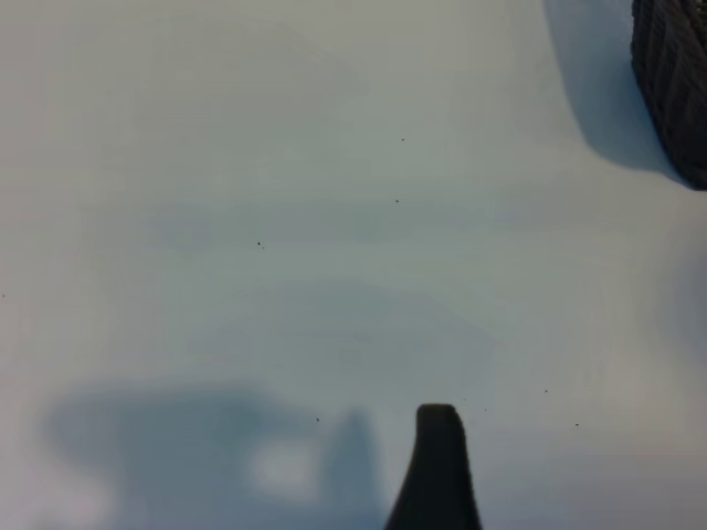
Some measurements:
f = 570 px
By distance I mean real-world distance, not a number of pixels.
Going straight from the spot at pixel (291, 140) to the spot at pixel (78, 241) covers 13cm.
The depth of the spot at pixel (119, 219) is 31cm.
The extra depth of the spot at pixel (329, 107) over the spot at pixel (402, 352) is 7cm.
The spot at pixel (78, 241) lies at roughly 30cm from the camera.
